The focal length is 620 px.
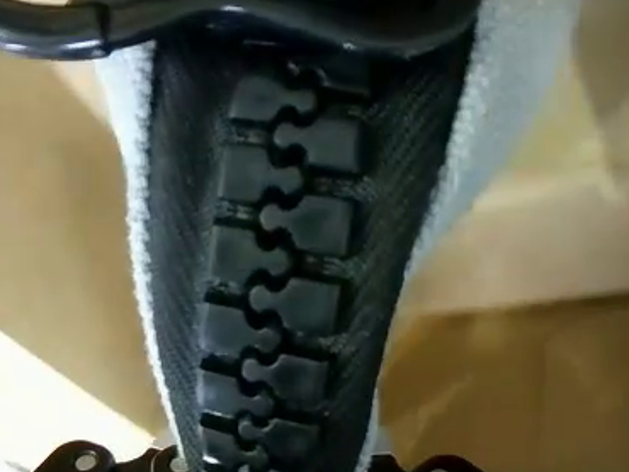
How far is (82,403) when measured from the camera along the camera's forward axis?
0.649ft

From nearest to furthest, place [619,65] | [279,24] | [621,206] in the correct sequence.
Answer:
[279,24], [619,65], [621,206]

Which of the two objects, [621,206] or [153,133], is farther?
[621,206]

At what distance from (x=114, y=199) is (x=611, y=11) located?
17.2 centimetres

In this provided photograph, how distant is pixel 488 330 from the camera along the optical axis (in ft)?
0.795

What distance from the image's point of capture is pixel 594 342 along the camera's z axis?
0.699 feet

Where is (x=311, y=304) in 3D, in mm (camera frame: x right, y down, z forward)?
(0, 7, 60)

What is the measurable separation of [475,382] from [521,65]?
0.186m

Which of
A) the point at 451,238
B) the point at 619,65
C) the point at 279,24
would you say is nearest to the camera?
the point at 279,24

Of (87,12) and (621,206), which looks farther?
(621,206)

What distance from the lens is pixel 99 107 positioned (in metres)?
0.210

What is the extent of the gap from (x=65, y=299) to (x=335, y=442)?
0.148 meters

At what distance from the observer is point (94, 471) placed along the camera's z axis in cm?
9.9

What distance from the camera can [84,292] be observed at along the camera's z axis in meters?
0.197

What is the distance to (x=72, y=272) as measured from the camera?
194 mm

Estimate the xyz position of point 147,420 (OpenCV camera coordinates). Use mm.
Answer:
(-59, 67, 210)

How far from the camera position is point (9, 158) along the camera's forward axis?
179 millimetres

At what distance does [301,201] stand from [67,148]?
0.167 m

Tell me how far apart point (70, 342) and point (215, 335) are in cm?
14.7

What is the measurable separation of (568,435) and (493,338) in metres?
0.055

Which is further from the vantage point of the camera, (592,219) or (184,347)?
(592,219)

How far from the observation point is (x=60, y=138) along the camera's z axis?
0.648 ft

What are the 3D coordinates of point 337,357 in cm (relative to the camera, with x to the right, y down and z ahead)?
(0.2, 1.2, 6.3)
